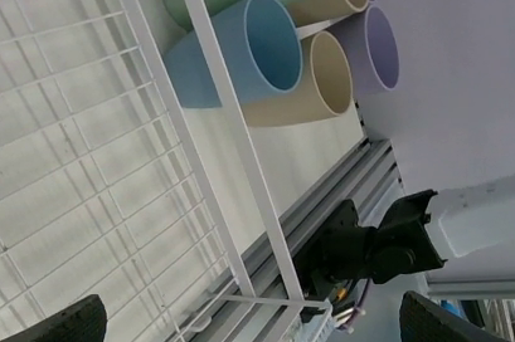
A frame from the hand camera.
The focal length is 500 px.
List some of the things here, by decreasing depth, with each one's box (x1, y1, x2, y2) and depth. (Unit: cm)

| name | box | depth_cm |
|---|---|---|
| beige plastic cup | [242, 31, 353, 127] | 48.7 |
| purple plastic cup | [329, 3, 399, 98] | 47.2 |

